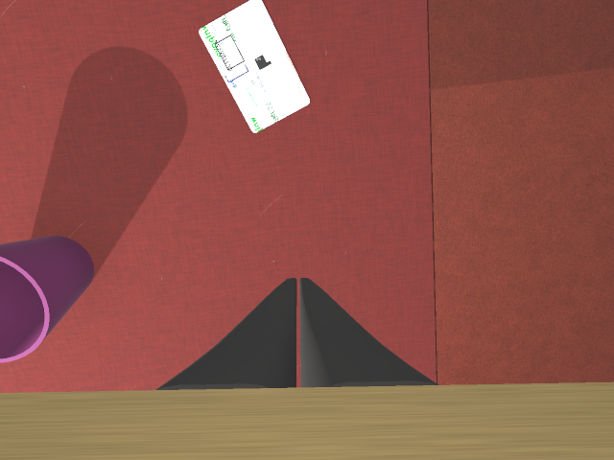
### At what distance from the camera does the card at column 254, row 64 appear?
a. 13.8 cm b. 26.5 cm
b

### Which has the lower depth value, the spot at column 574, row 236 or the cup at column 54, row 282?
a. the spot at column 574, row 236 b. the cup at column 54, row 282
b

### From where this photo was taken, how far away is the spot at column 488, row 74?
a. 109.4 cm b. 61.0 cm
a

